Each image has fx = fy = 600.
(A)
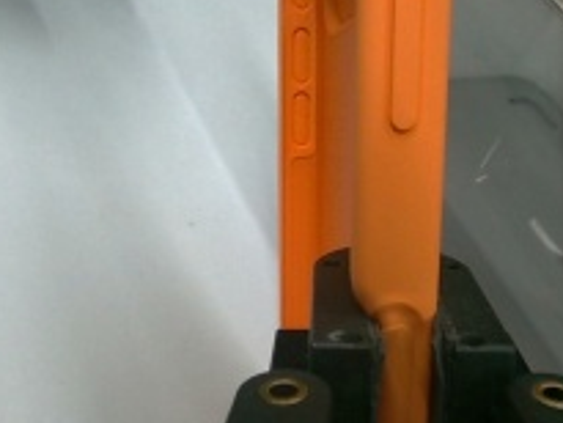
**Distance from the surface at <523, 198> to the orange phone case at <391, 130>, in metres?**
0.205 m

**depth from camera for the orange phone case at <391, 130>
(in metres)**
0.072 m

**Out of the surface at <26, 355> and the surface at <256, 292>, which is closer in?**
the surface at <26, 355>

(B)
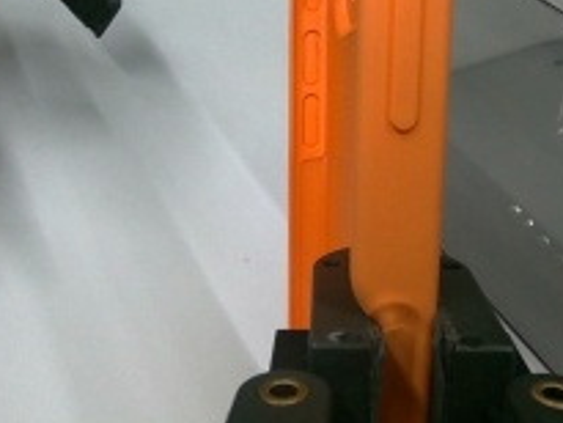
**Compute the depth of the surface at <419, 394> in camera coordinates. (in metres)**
0.076 m

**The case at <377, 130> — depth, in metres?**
0.073 m

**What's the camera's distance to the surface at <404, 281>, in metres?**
0.075 m

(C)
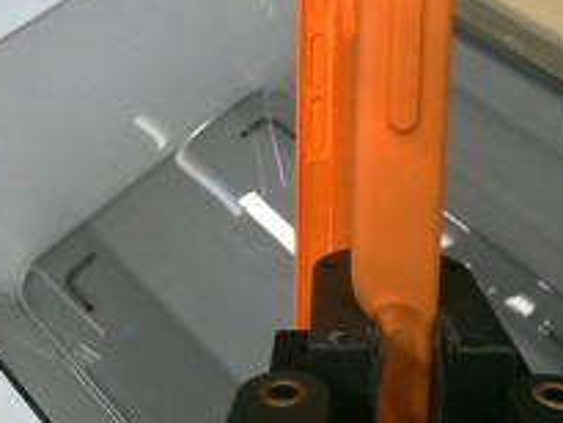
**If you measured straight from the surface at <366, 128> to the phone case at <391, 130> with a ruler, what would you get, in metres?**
0.003 m

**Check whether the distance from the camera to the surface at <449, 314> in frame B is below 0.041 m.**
no

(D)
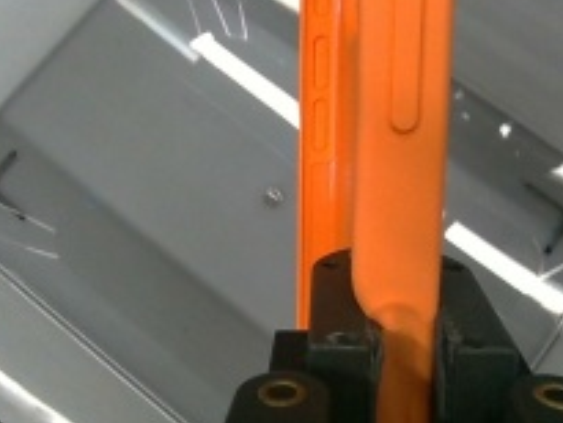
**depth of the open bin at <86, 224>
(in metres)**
0.234 m

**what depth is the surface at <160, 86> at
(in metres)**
0.246 m

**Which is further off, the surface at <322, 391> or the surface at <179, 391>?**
the surface at <179, 391>

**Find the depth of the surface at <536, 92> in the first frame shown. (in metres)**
0.321 m

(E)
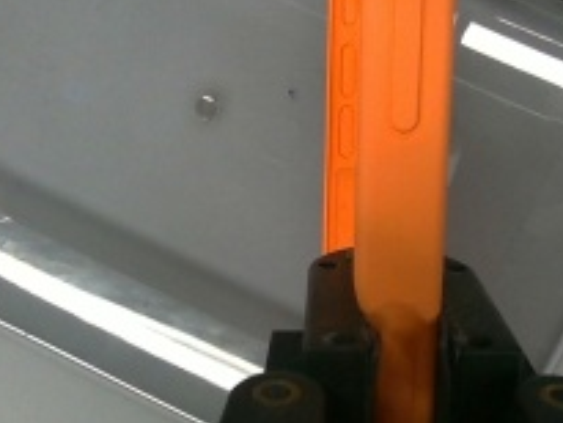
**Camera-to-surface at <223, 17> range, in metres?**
0.163 m

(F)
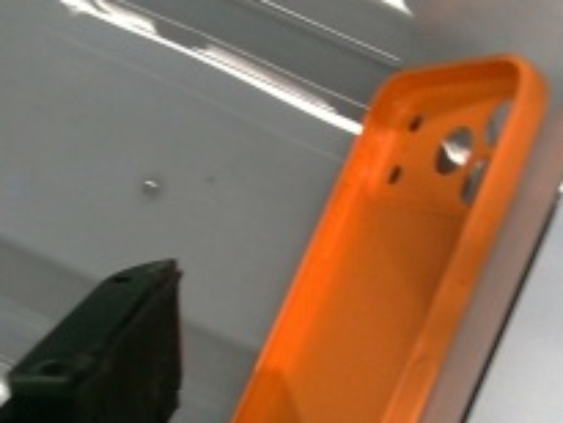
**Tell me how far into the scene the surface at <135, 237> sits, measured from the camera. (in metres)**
0.231 m

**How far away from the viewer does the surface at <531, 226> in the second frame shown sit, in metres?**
0.219 m

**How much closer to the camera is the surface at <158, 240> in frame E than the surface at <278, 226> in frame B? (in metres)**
0.053 m

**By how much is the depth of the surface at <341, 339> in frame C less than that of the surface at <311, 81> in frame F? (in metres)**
0.159 m

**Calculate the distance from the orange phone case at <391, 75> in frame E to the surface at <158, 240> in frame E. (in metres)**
0.112 m

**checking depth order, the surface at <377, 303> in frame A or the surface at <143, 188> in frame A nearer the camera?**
the surface at <377, 303> in frame A

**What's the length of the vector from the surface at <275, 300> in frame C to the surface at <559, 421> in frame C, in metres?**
0.199 m

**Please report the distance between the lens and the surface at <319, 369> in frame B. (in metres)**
0.072 m

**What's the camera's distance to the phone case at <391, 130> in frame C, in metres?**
0.073 m

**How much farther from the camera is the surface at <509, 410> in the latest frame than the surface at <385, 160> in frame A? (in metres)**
0.142 m

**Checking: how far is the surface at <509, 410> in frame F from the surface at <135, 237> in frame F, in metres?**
0.156 m

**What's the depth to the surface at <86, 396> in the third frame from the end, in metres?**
0.217 m

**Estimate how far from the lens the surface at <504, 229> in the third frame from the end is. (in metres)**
0.216 m

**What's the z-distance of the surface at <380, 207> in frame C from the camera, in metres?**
0.075 m

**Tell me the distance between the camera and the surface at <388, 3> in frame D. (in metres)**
0.070 m

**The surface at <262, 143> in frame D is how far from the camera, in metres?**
0.235 m

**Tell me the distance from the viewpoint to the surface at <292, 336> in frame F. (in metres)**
0.214 m

